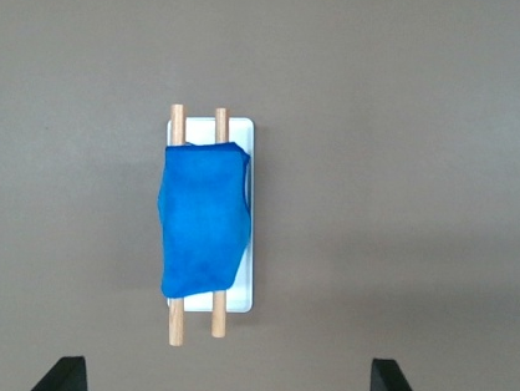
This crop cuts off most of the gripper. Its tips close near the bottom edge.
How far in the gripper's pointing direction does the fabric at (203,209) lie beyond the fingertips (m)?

0.318 m

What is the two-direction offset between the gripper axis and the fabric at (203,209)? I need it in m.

left: 0.045 m / up: 0.031 m

